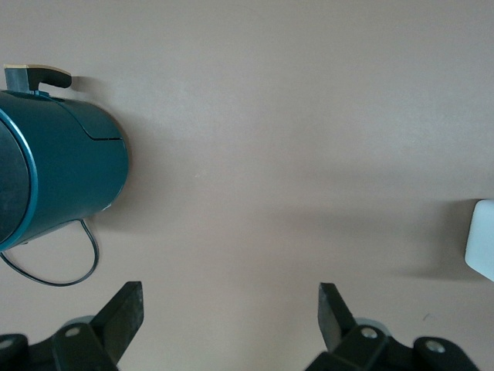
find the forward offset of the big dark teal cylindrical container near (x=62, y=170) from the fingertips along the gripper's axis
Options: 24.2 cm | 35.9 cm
24.2 cm
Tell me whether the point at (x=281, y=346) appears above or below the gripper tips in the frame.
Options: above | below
below
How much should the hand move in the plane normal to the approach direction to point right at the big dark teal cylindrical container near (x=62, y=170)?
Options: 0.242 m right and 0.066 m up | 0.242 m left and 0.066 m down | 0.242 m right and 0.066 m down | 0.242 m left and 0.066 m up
0.242 m left and 0.066 m up
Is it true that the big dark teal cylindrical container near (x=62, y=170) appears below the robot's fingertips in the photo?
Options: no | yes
no
